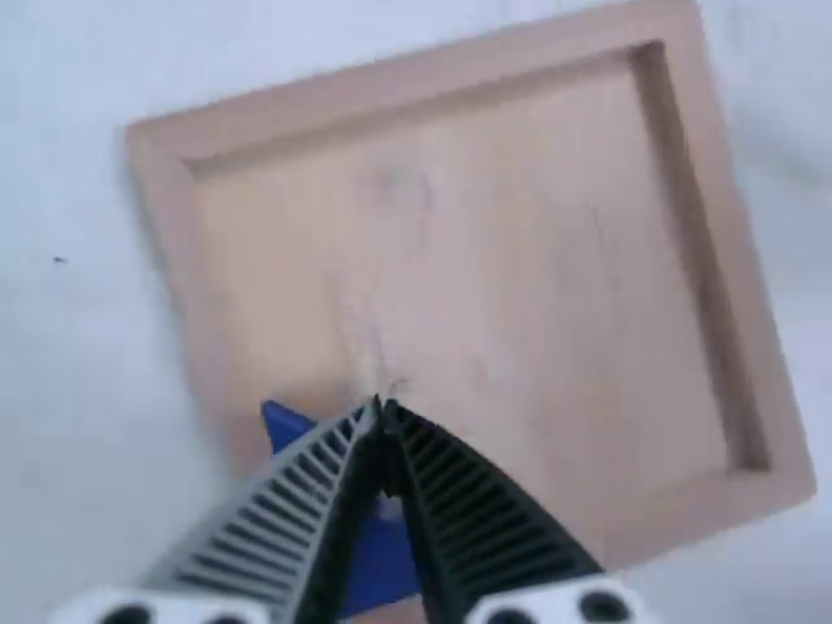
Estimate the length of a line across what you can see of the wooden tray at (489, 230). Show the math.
True size ≈ 13.0 cm
Edge pixels: (196, 390), (752, 249)
Apparent size = √((752 − 196)² + (390 − 249)²) = 574 px
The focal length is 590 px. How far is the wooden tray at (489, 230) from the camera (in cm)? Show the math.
Distance from the camera = focal length × true size / apparent size = 590 × 13.0 / 574 = 13.4 cm
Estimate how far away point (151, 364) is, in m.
0.125
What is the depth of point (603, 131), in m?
0.134
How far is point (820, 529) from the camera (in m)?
0.143
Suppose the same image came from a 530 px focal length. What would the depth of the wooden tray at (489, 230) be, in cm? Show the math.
Distance from the camera = focal length × true size / apparent size = 530 × 13.0 / 574 = 12.0 cm
